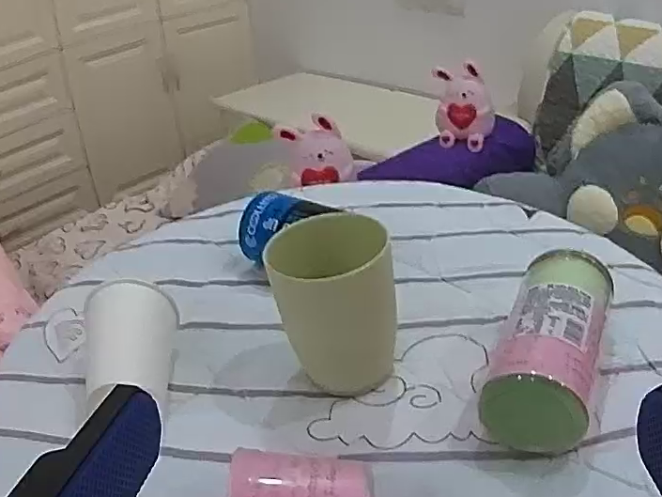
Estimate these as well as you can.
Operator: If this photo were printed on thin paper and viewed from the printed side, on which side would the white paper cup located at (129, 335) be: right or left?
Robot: left
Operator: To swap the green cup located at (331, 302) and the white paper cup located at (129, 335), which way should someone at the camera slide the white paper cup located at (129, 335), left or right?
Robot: right
